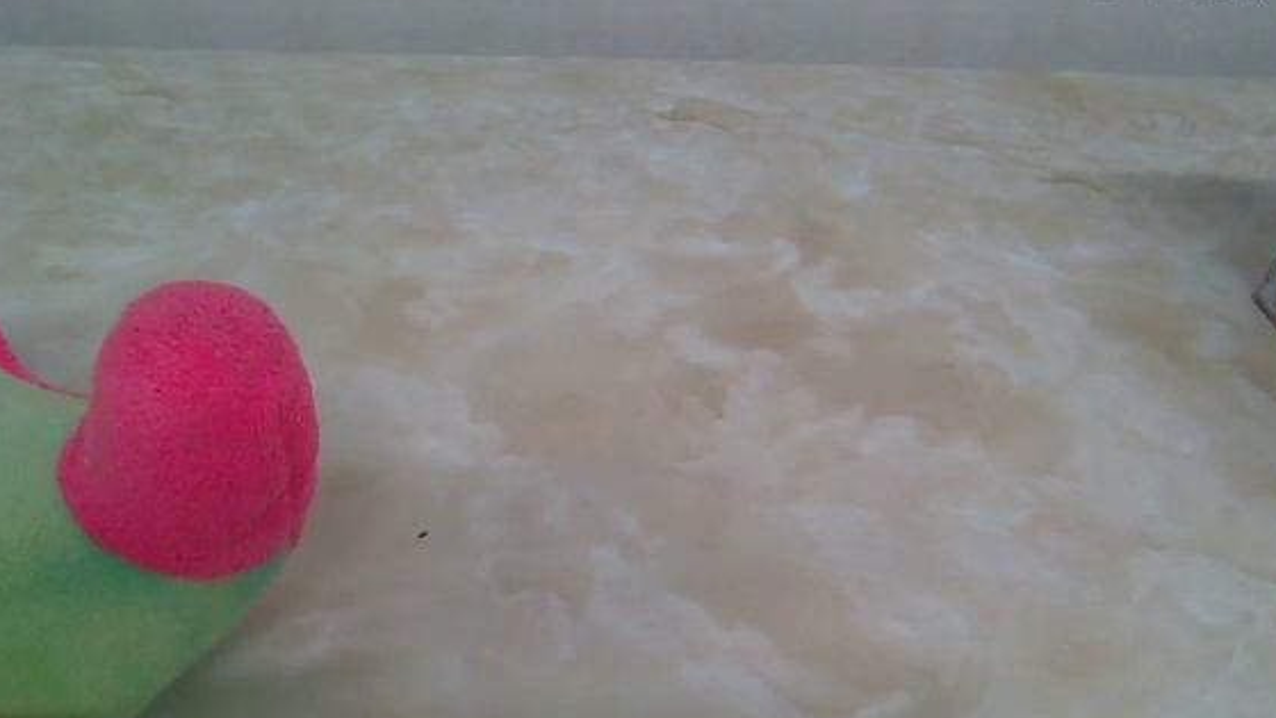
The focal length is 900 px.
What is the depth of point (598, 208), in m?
0.316
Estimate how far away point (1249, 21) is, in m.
0.473
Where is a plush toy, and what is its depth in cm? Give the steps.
Location: (131, 513)
Opposite edges: (137, 299), (137, 714)
Size in pixels = 714 − 299 = 415 px
Real size ≈ 6.5 cm
Depth = focal length × real size / size in pixels = 900 × 6.5 / 415 = 14.1 cm
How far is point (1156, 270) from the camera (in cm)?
32.5
